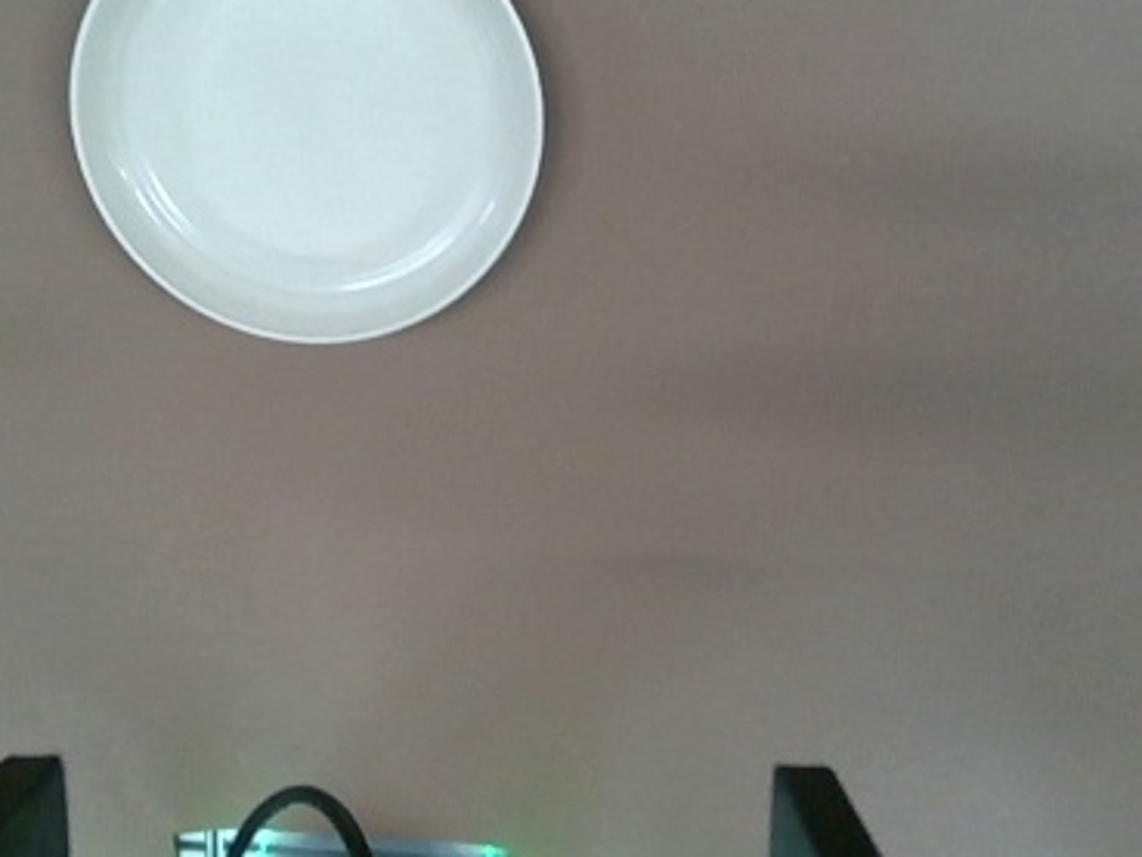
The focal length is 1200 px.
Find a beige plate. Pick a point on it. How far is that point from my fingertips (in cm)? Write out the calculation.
Where the fingertips would meet: at (430, 790), depth ≈ 16.4 cm
Beige plate: at (307, 109), depth ≈ 52.4 cm
Ahead = object depth - fingertip depth = 52.4 - 16.4 = 36.0 cm
Right of the fingertips ≈ -7.7 cm
Down from the fingertips ≈ -16.7 cm
Distance = √(ahead² + right² + down²) = √(36.0² + (-7.7)² + (-16.7)²) = 40.4 cm
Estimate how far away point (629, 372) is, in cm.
58.0
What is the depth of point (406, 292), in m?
0.55
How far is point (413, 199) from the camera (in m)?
0.54
